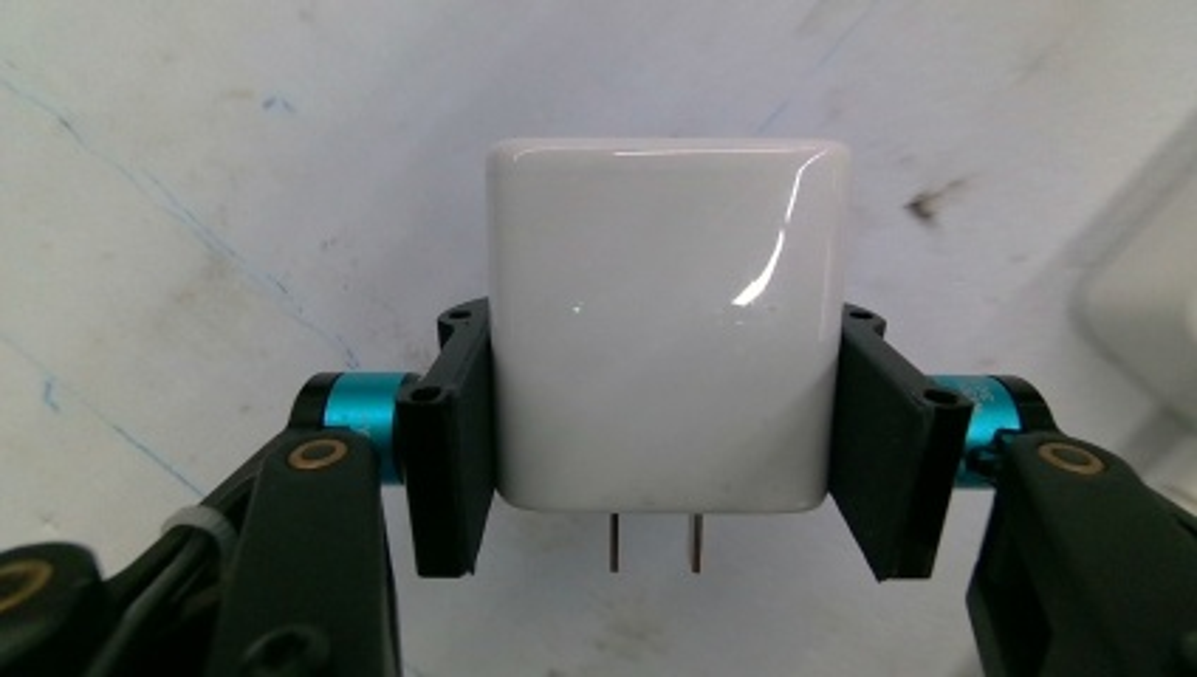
The white charger less wide than 110 mm?
(1) No
(2) Yes
Answer:
(2)
distance from camera to the white charger?
(1) 48 mm
(2) 83 mm
Answer:
(2)
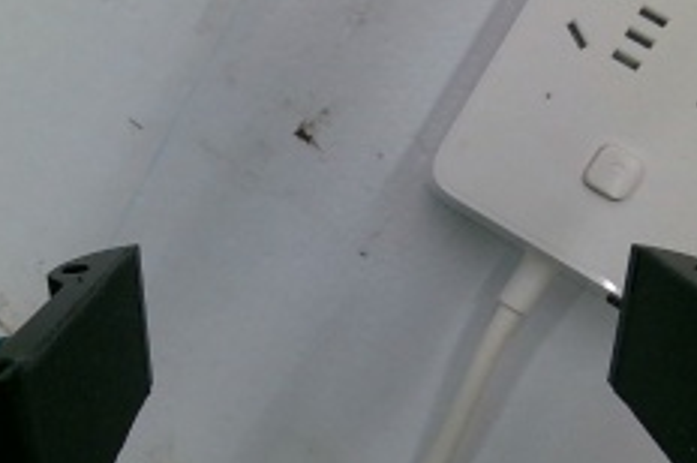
distance from camera to the square power button?
(1) 117 mm
(2) 171 mm
Answer:
(2)
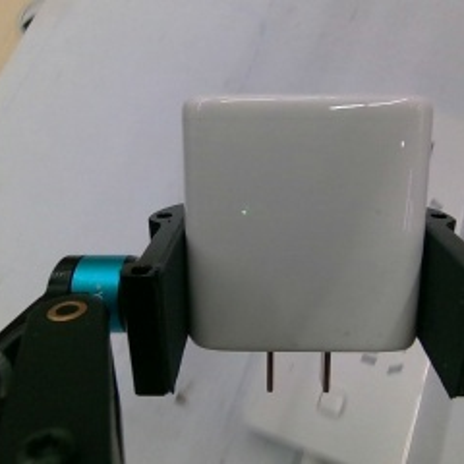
distance from camera to the white charger?
(1) 46 mm
(2) 82 mm
(3) 147 mm
(4) 262 mm
Answer:
(2)
